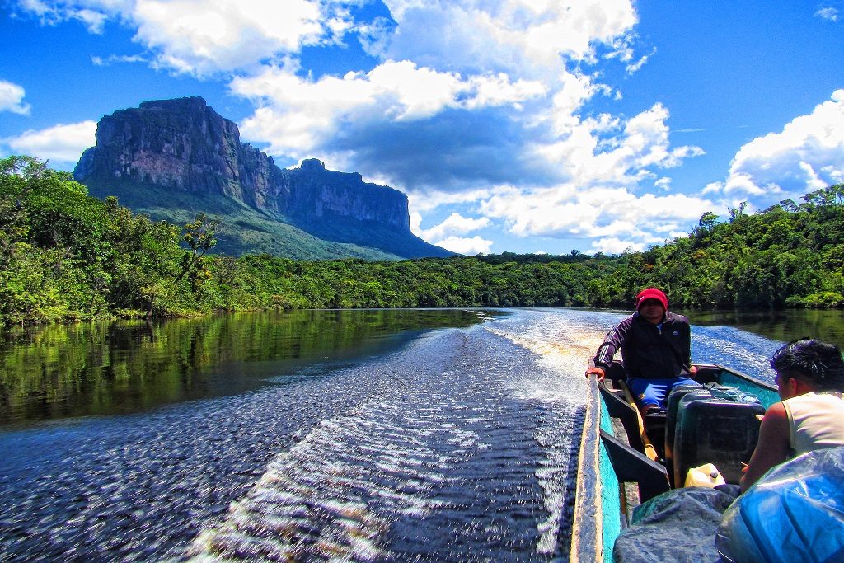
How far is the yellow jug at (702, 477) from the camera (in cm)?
317.0
